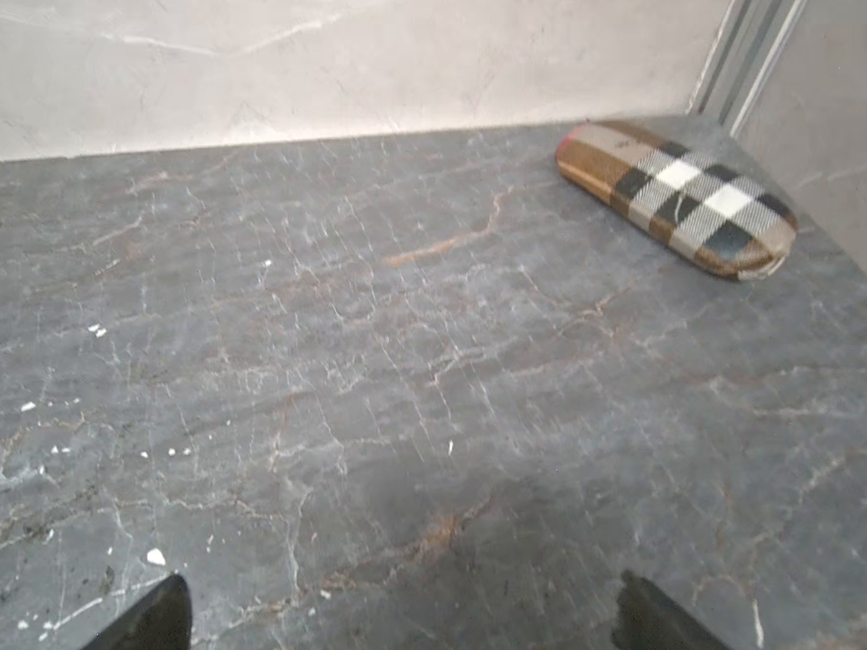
Q: Checking: how far is the plaid case @ x=680, y=195 from my camera right now? Round it.
A: around 26 centimeters
Q: how long is the thing, the plaid case @ x=680, y=195
Round it.
A: around 16 centimeters
